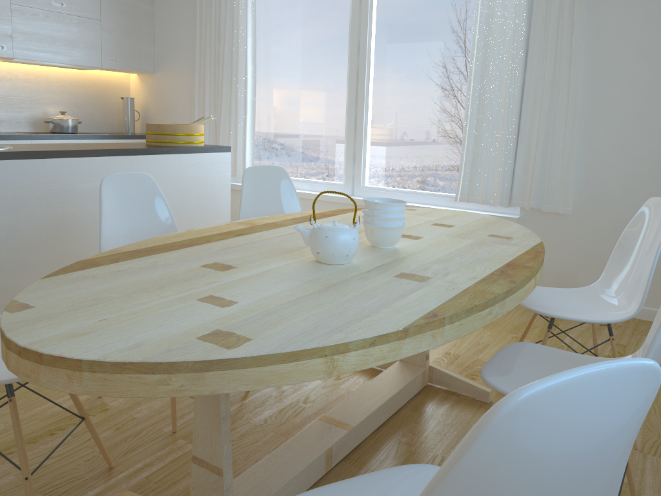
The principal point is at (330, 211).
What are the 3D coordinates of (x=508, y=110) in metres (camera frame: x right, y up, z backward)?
(1.16, 0.66, -3.73)

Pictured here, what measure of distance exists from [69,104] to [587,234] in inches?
182

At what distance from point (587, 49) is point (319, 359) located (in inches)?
126

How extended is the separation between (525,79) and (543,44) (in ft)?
0.80

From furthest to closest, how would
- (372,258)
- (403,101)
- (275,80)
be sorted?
1. (275,80)
2. (403,101)
3. (372,258)

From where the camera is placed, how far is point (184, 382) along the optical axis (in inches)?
38.8

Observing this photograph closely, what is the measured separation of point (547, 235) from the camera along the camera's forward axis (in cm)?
379

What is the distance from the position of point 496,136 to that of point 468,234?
1803 millimetres

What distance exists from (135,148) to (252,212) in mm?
861

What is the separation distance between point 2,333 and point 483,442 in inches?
37.0

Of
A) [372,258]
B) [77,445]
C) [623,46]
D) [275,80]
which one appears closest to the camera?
[372,258]

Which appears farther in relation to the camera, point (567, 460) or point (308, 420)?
point (308, 420)

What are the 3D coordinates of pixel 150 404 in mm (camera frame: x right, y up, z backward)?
(-717, -768, -2279)

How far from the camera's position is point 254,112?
5.02m

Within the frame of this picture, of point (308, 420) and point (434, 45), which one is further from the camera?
point (434, 45)

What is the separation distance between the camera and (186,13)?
17.7ft

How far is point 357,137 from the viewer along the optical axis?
4.57 meters

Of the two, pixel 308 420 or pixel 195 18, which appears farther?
pixel 195 18

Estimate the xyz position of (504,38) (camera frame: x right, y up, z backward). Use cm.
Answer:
(114, 113, -373)

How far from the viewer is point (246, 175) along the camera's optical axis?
2.94 metres

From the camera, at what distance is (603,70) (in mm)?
3499

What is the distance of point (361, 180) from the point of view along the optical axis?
182 inches

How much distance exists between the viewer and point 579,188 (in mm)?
3650
